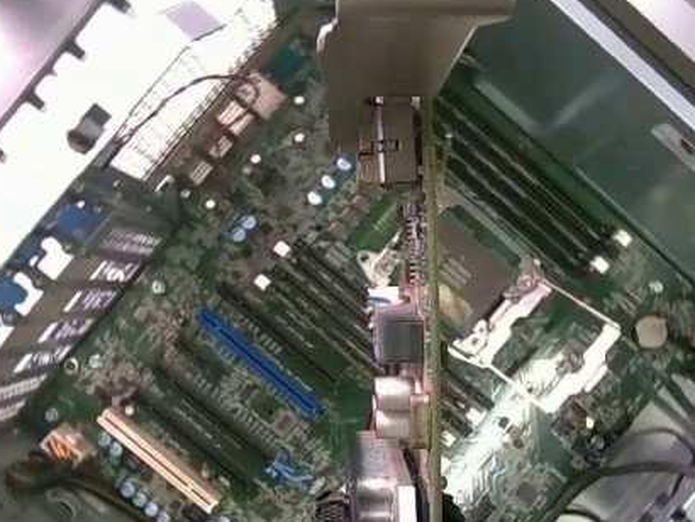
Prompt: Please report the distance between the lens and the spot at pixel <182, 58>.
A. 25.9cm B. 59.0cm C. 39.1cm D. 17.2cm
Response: A

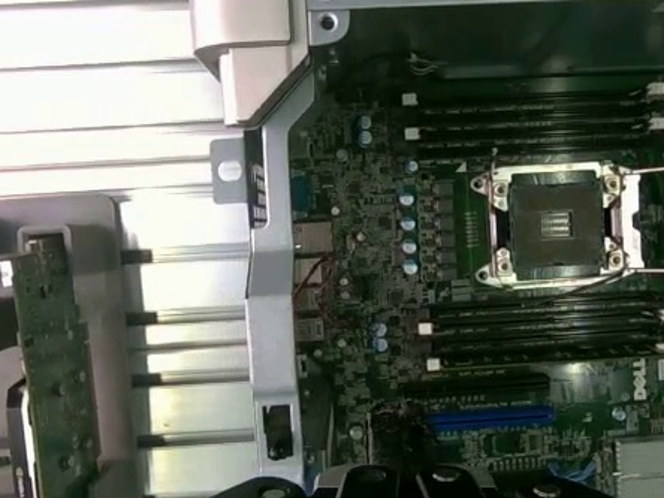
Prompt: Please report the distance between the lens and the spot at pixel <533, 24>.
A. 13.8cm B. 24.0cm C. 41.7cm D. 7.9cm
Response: B

